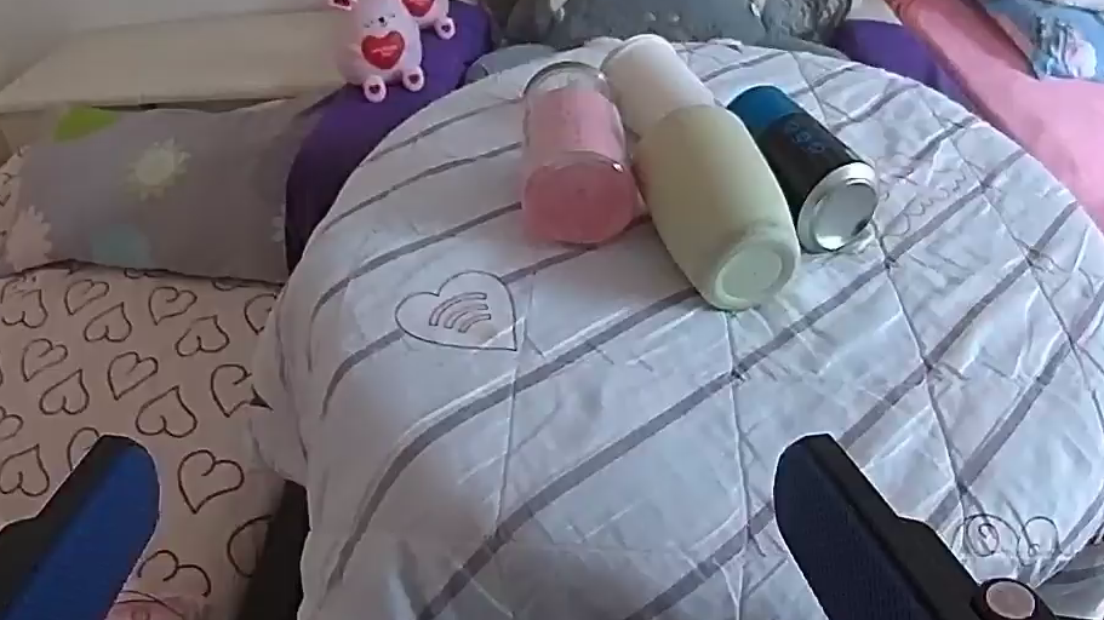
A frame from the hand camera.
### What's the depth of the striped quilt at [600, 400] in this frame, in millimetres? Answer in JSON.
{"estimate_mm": 343}

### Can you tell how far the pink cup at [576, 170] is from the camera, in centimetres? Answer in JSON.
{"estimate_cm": 42}

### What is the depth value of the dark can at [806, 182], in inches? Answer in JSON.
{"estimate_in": 16}

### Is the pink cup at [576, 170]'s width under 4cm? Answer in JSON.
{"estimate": false}

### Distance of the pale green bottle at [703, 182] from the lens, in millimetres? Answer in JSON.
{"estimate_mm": 387}

